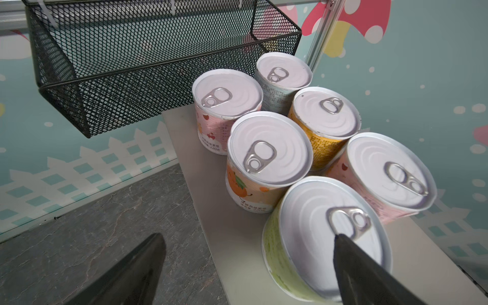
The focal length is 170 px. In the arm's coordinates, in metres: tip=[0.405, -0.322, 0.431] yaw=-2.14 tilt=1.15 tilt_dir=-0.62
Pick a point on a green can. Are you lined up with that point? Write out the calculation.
Green can: pixel (321, 209)
Going straight down, the gripper lands at: (236, 263)
Offset right in the picture ≈ 0.055 m
Offset up in the picture ≈ 0.025 m
Picture right, in the arm's axes = (cos(yaw), sin(yaw)) = (cos(-2.14), sin(-2.14)) = (-0.539, -0.842)
Picture up, in the arm's axes = (-sin(yaw), cos(yaw)) = (0.842, -0.539)
Move = offset right × picture right + offset up × picture up = 0.055 × (-0.539, -0.842) + 0.025 × (0.842, -0.539) = (-0.009, -0.060) m
Goal = tip + move = (0.405, -0.322) + (-0.009, -0.060) = (0.396, -0.382) m
Distance to move = √((-0.009)² + (-0.060)²) = 0.061 m
Lined up (within 0.02 m)? 0.061 ≥ 0.02, so no
